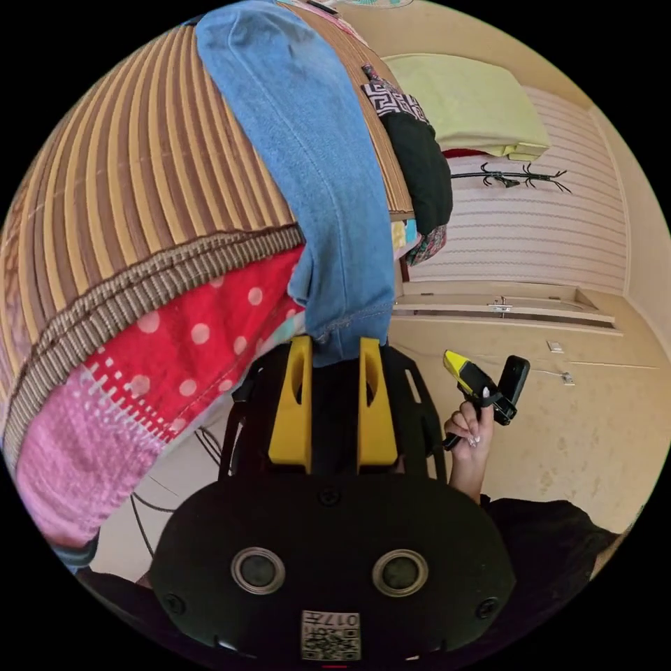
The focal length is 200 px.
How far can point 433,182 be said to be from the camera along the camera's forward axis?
1.254 ft

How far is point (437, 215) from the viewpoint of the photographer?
17.62 inches

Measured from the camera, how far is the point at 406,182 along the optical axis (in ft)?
1.25
